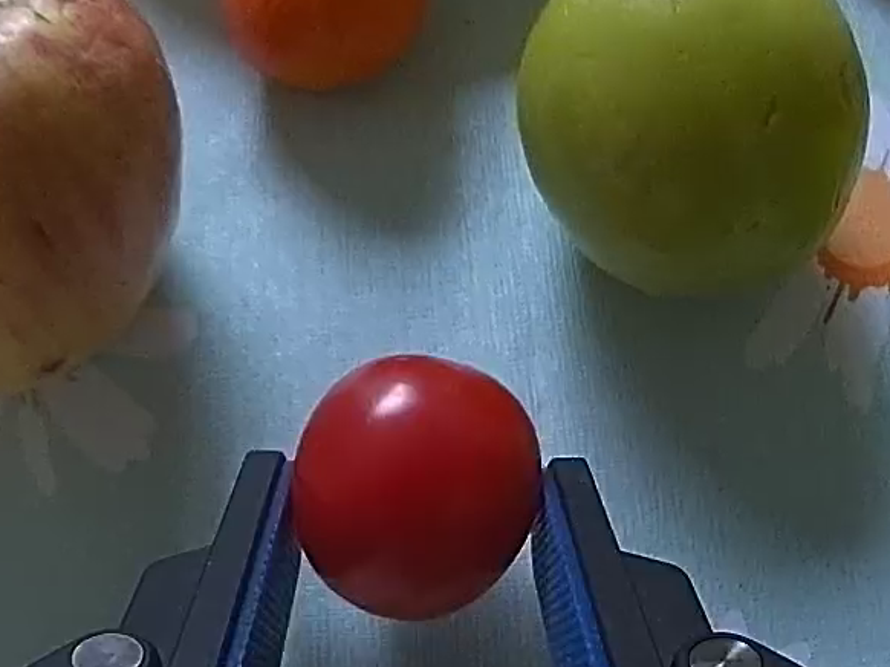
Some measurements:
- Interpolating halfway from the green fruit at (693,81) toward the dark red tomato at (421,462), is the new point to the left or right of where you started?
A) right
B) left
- B
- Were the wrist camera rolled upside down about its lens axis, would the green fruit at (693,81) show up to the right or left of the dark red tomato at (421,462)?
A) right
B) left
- B
